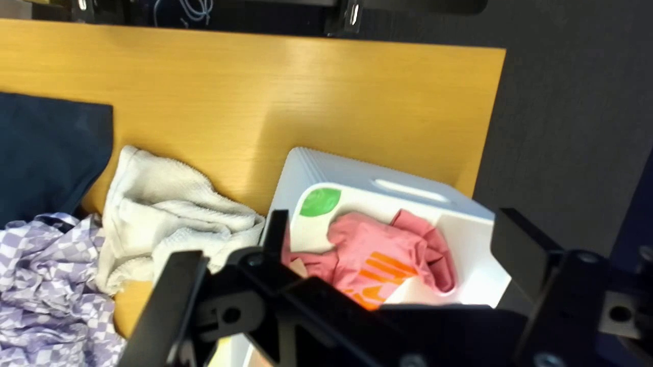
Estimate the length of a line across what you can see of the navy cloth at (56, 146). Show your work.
Physical size ≈ 13.8 cm
Edge pixels: (56, 100), (56, 211)
Size in pixels = 211 - 100 = 111 px
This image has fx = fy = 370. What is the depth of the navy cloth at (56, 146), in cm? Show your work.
Depth = focal length × physical size / size in pixels = 370 × 13.8 / 111 = 46.0 cm
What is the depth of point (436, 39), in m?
1.212
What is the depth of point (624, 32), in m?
1.334
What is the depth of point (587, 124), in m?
1.444
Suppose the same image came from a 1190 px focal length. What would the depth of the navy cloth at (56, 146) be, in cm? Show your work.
Depth = focal length × physical size / size in pixels = 1190 × 13.8 / 111 = 147.9 cm
